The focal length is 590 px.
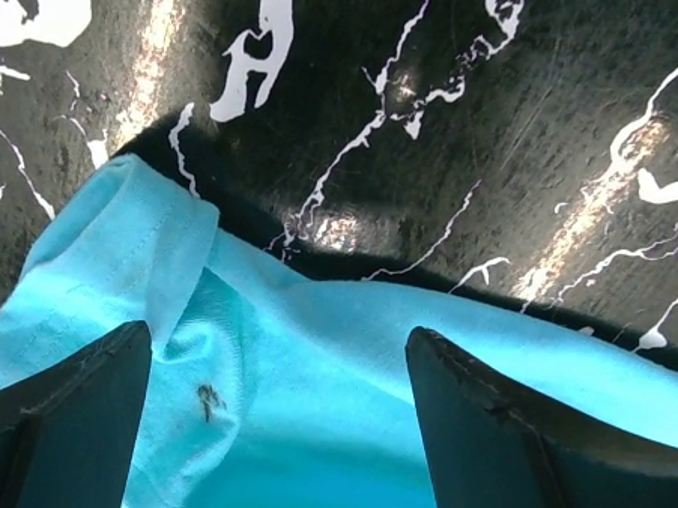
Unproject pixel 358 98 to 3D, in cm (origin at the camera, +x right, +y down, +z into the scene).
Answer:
(0.4, -3.8, 14.3)

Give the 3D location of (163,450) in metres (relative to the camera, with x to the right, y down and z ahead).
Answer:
(-0.052, 0.058, 0.168)

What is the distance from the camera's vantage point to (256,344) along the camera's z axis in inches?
6.69

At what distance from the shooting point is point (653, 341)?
182mm

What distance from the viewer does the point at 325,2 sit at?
0.132m

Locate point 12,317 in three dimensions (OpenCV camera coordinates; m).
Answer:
(-0.094, 0.018, 0.160)

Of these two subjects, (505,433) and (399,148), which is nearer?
(505,433)

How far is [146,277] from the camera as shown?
14.3 centimetres

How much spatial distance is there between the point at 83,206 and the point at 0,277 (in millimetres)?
49

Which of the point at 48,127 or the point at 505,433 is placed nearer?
the point at 505,433

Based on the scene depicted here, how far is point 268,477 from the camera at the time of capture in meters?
0.178

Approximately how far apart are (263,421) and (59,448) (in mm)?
101

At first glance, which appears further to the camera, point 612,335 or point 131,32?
point 612,335

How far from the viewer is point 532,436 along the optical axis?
0.273ft

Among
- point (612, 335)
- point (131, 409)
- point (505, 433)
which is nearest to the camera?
point (505, 433)

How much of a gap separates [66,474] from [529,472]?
7.0 centimetres

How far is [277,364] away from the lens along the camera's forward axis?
0.175m

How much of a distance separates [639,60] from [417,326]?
0.264 ft

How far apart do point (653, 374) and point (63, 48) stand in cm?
18.1

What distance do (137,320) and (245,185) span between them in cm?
4.5

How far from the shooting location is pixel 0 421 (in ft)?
0.254

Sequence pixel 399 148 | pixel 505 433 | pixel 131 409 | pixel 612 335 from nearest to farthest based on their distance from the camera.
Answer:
pixel 505 433 → pixel 131 409 → pixel 399 148 → pixel 612 335

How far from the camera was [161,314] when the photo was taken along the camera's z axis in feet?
0.479
